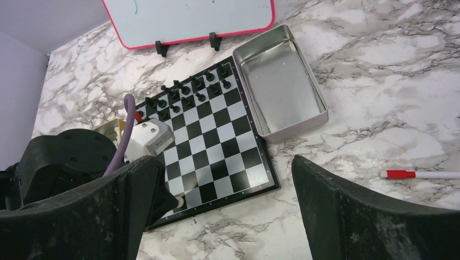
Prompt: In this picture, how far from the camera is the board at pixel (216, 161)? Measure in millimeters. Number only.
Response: 430

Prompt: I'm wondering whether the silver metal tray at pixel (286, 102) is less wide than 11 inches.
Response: yes

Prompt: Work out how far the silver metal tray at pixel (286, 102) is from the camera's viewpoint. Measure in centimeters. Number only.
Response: 42

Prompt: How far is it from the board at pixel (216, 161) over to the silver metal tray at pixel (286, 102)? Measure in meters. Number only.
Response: 0.17

